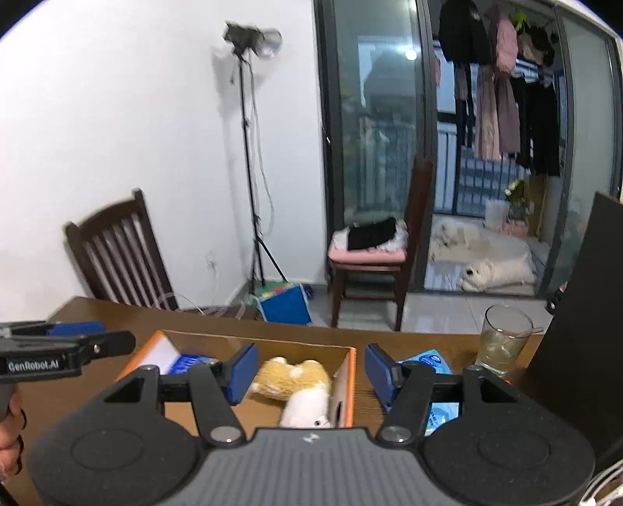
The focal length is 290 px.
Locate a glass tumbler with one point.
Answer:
[502, 343]

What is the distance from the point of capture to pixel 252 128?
1.49 meters

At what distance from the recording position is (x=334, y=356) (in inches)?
16.17

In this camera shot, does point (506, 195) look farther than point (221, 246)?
Yes

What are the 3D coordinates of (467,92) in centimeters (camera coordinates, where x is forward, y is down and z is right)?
(200.1, -177.9, 146.1)

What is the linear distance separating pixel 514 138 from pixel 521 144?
0.18 metres

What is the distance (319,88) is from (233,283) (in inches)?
53.04

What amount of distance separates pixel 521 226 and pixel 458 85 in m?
1.72

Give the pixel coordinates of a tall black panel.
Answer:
[584,311]

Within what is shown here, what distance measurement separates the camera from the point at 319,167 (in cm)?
161.5

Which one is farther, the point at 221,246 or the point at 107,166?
the point at 221,246

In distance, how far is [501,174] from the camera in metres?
2.74

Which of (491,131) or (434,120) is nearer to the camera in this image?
(434,120)

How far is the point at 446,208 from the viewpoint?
10.419ft

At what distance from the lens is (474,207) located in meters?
3.05

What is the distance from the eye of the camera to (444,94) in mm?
2380

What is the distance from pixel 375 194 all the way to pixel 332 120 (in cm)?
55.8

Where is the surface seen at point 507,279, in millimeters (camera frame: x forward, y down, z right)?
(1858, -10, 1490)

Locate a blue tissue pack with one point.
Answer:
[428,362]

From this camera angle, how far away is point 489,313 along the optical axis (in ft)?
1.30

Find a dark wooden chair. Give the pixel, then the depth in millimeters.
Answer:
[117,253], 850 millimeters
